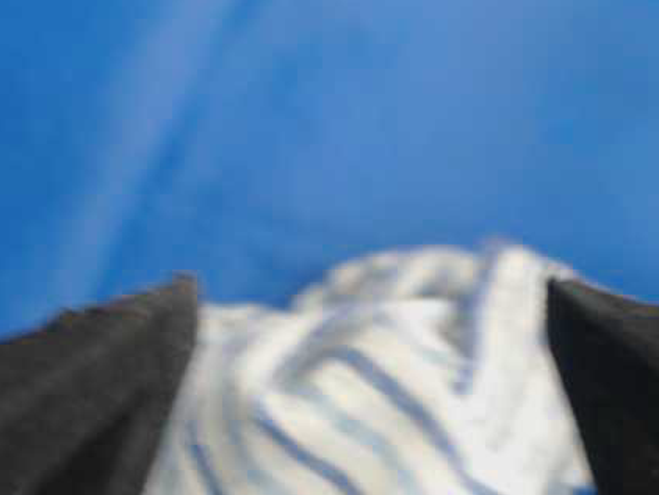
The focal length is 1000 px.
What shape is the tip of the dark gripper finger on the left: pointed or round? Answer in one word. Pointed
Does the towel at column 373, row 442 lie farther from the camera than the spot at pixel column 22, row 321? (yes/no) No
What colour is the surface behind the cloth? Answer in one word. Blue
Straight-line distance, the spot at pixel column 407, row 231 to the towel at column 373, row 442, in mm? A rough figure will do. 131
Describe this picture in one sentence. A blurry close-up shows a crumpled white cloth with blue stripes between two dark gripper fingers, against a blue surface.
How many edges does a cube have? A cube has twelve edges.
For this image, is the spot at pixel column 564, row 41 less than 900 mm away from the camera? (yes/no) Yes
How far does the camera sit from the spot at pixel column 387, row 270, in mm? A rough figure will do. 354
